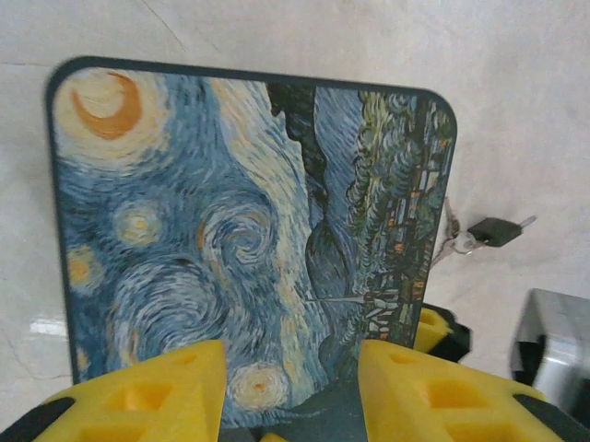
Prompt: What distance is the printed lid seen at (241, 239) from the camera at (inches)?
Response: 4.7

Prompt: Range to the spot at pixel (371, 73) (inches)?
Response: 9.0

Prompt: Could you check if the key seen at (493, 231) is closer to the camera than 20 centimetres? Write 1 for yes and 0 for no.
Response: 0

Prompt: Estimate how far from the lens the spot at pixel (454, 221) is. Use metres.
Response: 0.306

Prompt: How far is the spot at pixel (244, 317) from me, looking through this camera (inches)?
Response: 5.1

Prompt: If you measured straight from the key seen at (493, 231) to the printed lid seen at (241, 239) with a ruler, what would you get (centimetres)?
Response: 26.0

